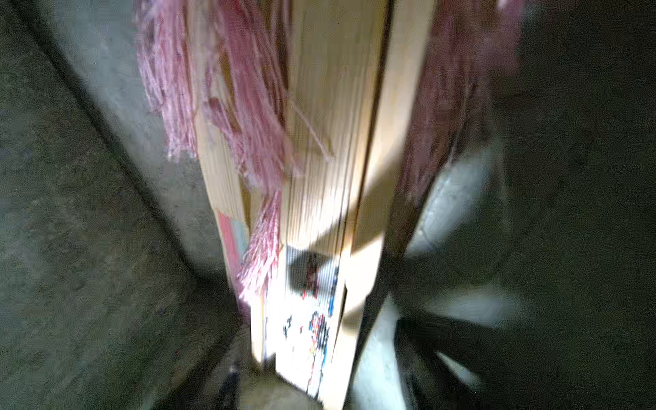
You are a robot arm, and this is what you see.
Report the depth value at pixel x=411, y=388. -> Around 3.1 inches.
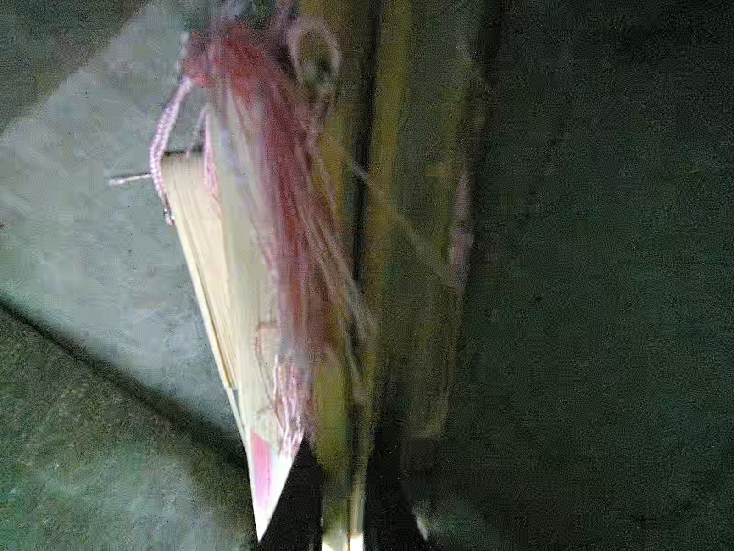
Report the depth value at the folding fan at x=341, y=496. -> Around 3.2 inches.
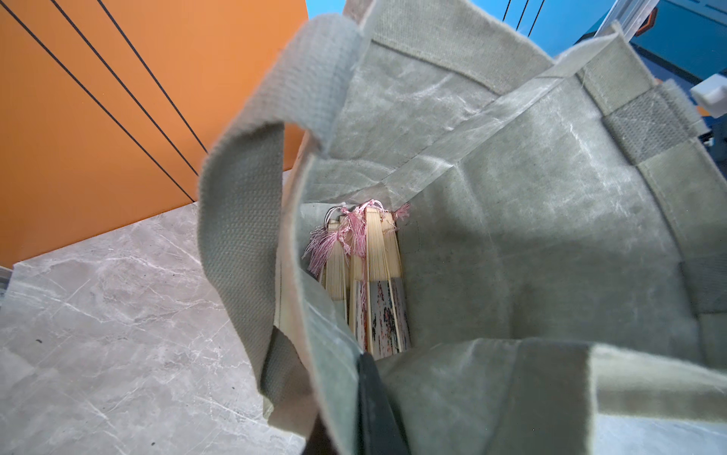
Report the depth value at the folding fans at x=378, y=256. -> Around 14.0 inches.
